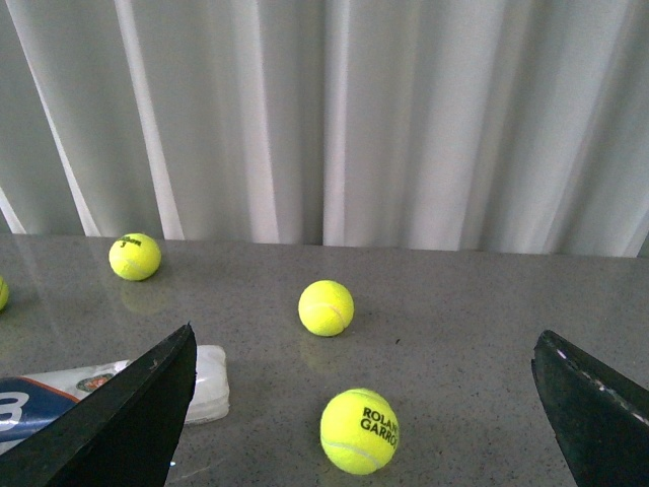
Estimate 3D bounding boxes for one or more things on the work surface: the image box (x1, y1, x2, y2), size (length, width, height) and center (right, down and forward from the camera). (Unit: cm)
yellow tennis ball: [320, 389, 400, 475]; [5.9, 5.4, 6.3]; [2.9, 16.9, 33.9] cm

